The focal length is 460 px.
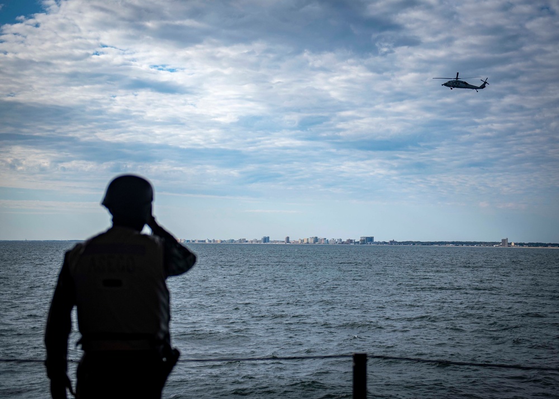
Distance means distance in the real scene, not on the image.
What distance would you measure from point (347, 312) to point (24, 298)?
28.5m

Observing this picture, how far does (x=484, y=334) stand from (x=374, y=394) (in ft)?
47.7

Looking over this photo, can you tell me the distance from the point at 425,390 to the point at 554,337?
14998 mm

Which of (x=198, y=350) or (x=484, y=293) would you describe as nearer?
(x=198, y=350)

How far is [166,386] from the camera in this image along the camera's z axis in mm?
17266

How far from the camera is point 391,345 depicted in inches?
942

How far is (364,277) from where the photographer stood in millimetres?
71312

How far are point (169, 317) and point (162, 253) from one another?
0.43 m

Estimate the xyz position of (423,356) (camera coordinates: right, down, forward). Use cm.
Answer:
(679, 742, 2164)

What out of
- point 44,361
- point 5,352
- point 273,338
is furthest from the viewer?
point 273,338

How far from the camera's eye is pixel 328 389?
16.9 metres

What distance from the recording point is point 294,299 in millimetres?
42438

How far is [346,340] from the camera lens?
24.6 meters

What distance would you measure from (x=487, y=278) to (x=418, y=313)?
44376 mm

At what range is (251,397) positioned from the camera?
52.4 ft

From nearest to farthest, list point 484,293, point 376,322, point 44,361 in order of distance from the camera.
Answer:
point 44,361, point 376,322, point 484,293

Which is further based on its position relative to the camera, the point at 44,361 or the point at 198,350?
the point at 198,350

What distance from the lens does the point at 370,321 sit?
102 ft

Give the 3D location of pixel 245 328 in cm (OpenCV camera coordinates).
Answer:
(-211, 789, 2812)

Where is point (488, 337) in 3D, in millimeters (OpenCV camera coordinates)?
(12128, 8015, 26594)

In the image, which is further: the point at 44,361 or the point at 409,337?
the point at 409,337

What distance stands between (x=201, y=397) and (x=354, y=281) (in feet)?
162

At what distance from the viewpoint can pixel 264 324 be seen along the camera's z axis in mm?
29406
